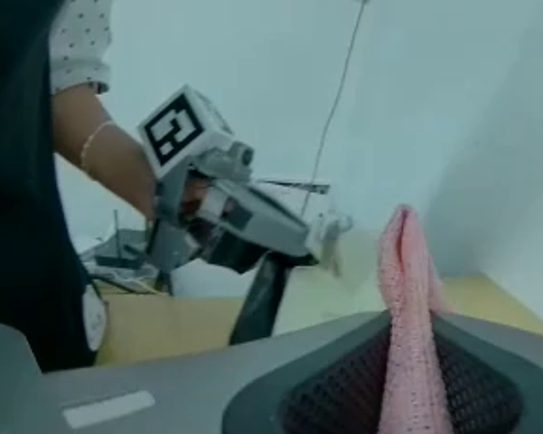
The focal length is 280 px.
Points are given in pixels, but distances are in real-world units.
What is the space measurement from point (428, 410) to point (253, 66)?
112.6cm

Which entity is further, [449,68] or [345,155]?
[345,155]

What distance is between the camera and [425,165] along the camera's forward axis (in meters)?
0.641

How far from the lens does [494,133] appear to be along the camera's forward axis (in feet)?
1.334

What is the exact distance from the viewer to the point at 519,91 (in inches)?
13.29

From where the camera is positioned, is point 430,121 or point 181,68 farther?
point 181,68

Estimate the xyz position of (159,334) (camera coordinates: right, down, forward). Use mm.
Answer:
(-135, 133, 349)

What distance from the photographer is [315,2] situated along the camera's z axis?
2.961 feet

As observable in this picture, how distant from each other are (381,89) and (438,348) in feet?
3.311

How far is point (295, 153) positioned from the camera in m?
1.156

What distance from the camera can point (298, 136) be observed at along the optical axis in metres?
1.125

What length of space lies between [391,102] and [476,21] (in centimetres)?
40.4

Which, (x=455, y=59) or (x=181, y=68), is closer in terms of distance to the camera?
(x=455, y=59)

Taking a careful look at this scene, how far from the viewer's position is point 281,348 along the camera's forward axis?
0.083 m

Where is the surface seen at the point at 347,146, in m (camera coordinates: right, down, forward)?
(0.299, -0.291, 1.130)

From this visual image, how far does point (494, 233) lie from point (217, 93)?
3.326 ft

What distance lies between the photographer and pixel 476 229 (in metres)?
0.464

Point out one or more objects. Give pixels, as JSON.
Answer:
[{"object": "cloth", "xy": [408, 348]}]
